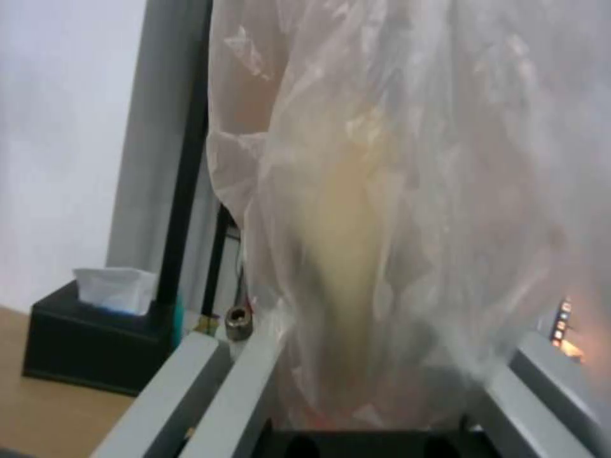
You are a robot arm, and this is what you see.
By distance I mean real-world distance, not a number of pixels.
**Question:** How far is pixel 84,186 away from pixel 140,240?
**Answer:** 150mm

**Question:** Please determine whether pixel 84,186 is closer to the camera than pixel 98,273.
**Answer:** no

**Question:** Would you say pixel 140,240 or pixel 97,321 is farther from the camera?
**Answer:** pixel 140,240

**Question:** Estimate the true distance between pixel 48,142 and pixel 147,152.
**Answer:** 175mm

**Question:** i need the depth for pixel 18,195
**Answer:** 616mm

